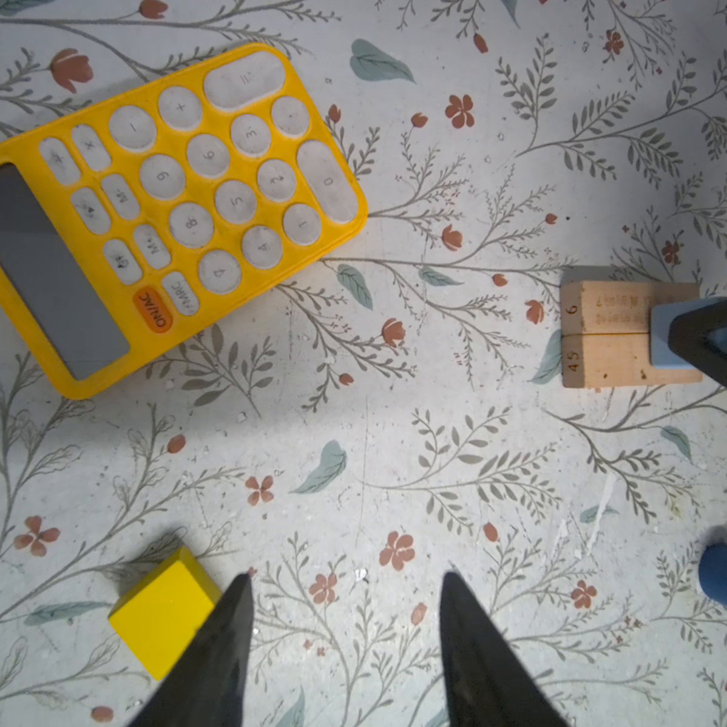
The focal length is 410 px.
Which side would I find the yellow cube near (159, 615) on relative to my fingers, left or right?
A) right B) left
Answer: B
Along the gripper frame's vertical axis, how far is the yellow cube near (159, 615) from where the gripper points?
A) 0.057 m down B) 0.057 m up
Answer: A
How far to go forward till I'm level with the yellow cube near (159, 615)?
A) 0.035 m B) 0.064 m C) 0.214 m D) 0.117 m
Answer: A
